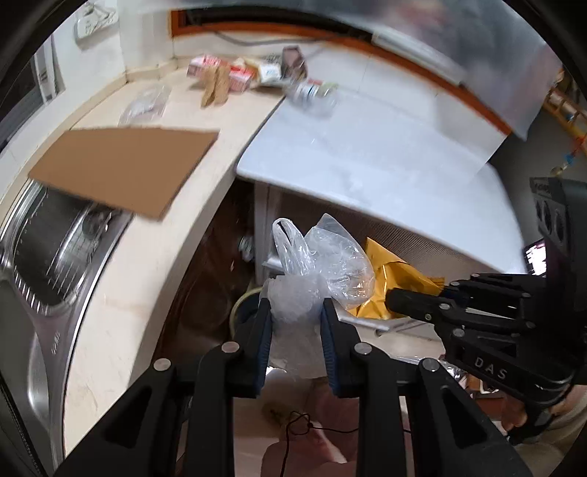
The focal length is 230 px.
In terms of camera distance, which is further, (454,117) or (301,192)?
(454,117)

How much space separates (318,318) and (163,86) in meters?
0.612

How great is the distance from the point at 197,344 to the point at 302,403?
584 millimetres

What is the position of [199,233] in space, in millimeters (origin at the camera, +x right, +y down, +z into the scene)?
(-108, -18, 247)

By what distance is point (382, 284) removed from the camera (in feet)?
0.476

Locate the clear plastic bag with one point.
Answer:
(323, 268)

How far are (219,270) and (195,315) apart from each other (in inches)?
4.42

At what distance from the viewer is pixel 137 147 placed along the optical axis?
0.861 feet

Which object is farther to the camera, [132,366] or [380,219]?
[380,219]

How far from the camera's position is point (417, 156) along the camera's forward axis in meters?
0.355

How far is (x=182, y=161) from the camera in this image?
254 millimetres

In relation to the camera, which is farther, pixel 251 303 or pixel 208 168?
pixel 251 303

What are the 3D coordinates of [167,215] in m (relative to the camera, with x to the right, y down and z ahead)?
(-0.141, -0.038, 0.226)

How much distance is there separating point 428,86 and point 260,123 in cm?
41.9

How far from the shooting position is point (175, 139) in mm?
275

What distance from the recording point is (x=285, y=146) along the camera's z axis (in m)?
0.305

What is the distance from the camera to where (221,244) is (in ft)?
1.344

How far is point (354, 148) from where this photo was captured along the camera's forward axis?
1.076 feet
